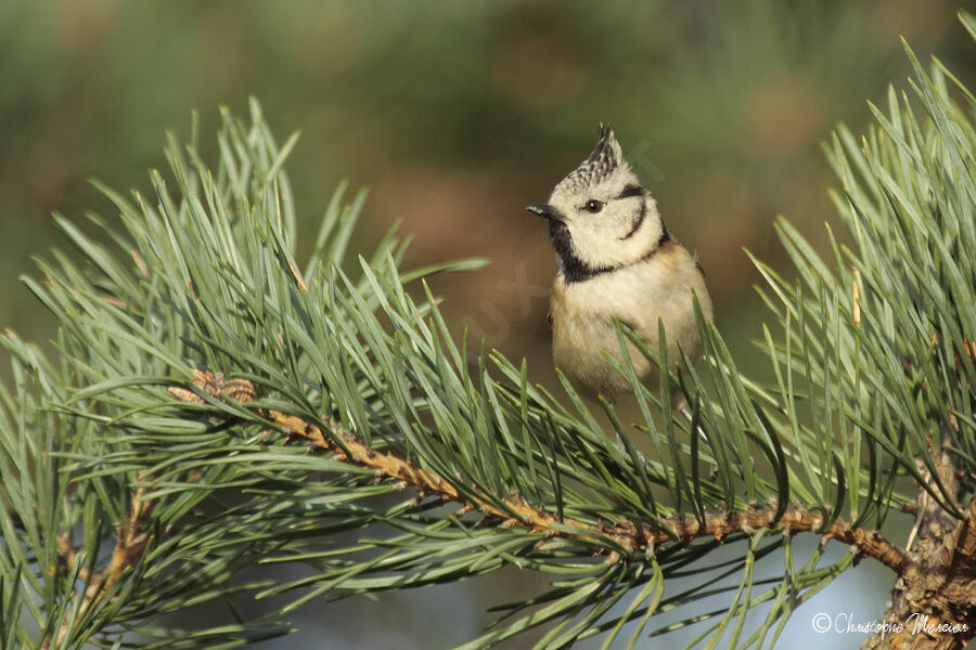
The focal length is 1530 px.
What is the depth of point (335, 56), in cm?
41.9
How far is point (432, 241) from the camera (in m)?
0.422
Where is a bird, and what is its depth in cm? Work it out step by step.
Pixel: (617, 275)
Edge pixels: (600, 126), (630, 390)
Apparent size = sqrt((630 - 600)^2 + (390 - 126)^2) = 266 px
Real size: about 7.8 cm
Distance = focal length * real size / apparent size = 1530 * 7.8 / 266 = 44.9 cm
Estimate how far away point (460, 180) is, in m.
0.420
